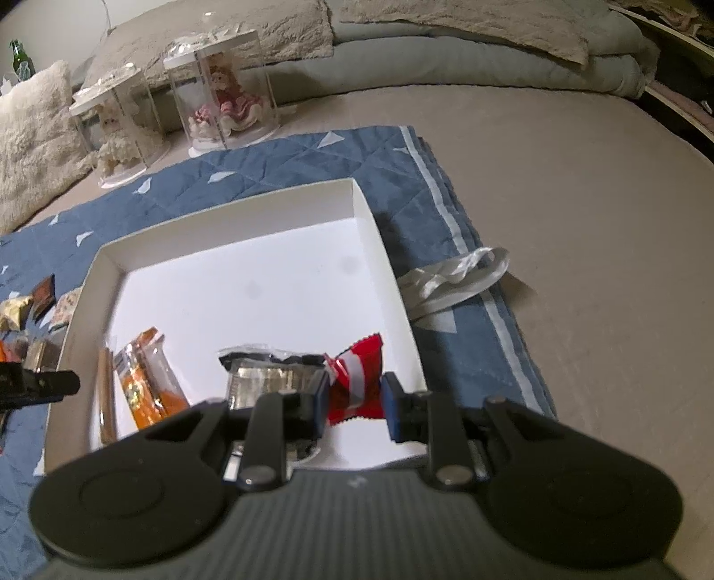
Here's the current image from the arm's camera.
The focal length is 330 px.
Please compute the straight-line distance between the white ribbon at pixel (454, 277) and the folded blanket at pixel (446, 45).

~71.0 cm.

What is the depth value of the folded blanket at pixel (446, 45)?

~61.4 cm.

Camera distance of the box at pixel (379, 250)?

~27.3 cm.

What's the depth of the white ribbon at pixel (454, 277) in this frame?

~28.8 cm.

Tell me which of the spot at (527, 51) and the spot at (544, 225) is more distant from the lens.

The spot at (527, 51).

